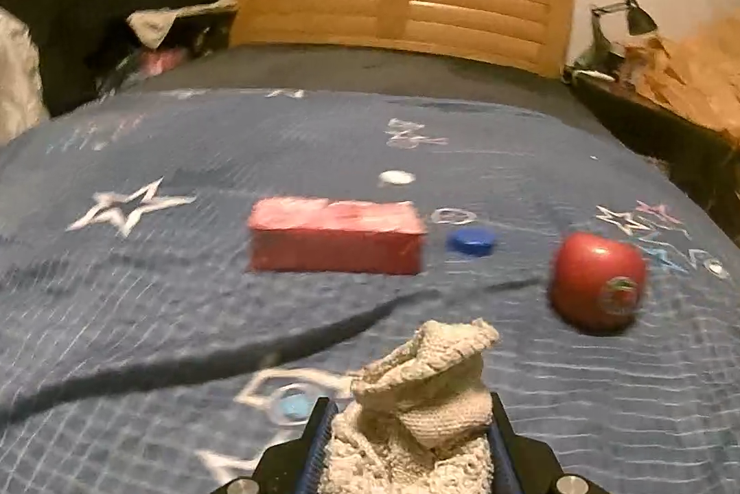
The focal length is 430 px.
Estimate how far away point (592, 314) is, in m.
0.29
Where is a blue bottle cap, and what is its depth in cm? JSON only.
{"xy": [472, 242], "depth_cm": 36.7}
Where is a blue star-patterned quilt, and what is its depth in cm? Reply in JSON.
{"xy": [62, 335], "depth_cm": 21.7}
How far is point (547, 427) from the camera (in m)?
0.23
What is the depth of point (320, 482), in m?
0.10
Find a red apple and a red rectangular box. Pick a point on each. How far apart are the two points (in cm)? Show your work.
Red apple: pixel (599, 282), depth ≈ 28.8 cm
Red rectangular box: pixel (337, 236), depth ≈ 31.0 cm
Offset across the image ≈ 19.6 cm
Depth offset = 31.0 - 28.8 = 2.2 cm
Straight-line distance = √(offset across the image² + depth offset²) = √(19.6² + 2.2²) = 19.7 cm
